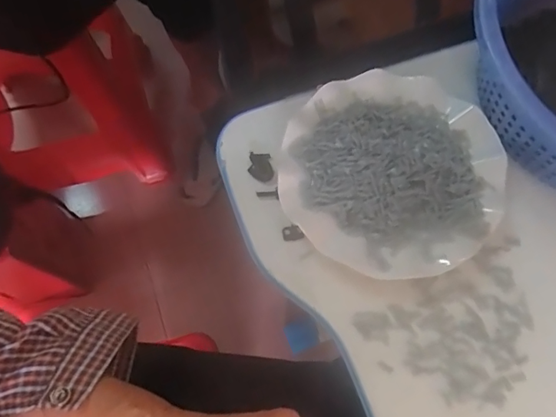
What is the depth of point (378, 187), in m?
0.379
